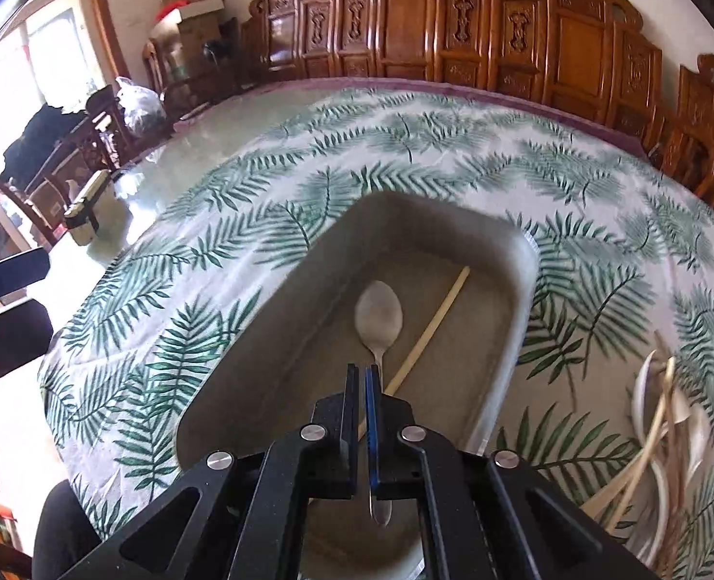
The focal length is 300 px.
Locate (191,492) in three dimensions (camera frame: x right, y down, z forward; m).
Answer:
(-0.041, 0.049, 0.052)

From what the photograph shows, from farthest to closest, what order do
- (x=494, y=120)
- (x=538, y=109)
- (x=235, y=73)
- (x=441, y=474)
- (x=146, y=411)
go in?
(x=235, y=73)
(x=538, y=109)
(x=494, y=120)
(x=146, y=411)
(x=441, y=474)

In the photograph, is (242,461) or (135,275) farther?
(135,275)

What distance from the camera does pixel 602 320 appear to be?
169mm

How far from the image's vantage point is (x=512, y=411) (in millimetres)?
146

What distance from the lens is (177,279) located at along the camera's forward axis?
0.251 meters

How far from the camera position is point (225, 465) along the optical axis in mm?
62

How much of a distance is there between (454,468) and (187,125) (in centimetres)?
156.2

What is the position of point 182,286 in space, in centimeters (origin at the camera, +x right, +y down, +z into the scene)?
(-16.3, -0.5, 24.4)

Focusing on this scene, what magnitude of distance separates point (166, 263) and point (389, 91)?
1.795 ft

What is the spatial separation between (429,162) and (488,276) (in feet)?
0.597

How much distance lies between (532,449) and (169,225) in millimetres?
420

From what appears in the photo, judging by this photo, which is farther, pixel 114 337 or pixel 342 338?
pixel 114 337

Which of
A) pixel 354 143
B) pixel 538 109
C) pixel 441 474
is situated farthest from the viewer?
pixel 538 109

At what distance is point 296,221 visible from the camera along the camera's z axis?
0.274m

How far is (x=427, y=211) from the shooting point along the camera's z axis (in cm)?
19.1

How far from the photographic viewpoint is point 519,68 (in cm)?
75.1

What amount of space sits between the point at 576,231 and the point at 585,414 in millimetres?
178

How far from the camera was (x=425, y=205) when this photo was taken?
18.9 cm

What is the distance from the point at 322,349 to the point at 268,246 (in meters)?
0.119

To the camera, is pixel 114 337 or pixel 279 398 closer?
pixel 279 398

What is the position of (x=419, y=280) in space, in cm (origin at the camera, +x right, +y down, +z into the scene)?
(4.5, -0.7, 20.9)

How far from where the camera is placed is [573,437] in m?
0.127
